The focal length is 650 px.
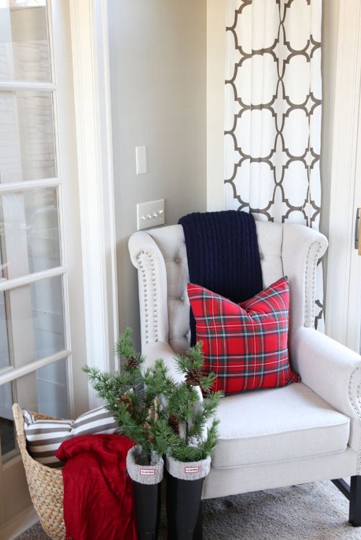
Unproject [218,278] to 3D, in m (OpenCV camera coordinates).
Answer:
(0.15, 0.03, 2.63)

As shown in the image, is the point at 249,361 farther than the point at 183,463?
Yes

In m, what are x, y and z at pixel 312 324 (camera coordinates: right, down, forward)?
(0.54, 0.22, 2.66)

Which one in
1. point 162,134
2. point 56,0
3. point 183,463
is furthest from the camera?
point 162,134

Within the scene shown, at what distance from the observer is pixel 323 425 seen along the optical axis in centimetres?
217

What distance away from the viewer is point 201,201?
308 cm

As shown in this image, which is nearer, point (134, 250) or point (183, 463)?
point (183, 463)

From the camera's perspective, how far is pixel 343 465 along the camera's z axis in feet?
7.32

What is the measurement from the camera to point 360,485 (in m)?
2.27

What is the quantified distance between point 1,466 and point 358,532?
4.21 ft

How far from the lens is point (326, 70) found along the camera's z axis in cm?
276

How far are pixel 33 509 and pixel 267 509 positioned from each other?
0.88 meters

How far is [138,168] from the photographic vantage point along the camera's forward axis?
8.61ft

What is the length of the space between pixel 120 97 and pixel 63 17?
1.13ft

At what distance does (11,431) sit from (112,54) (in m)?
1.43

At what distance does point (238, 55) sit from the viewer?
2867 millimetres

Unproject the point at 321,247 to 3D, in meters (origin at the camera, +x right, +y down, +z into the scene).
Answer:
(0.57, -0.09, 2.61)

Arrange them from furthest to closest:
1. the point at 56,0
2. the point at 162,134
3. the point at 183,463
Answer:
the point at 162,134 → the point at 56,0 → the point at 183,463

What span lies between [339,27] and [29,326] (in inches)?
68.5

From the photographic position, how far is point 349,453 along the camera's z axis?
2.23 m

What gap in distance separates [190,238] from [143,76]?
675 mm

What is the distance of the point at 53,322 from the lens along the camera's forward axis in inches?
95.8

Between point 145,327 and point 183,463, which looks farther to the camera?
point 145,327
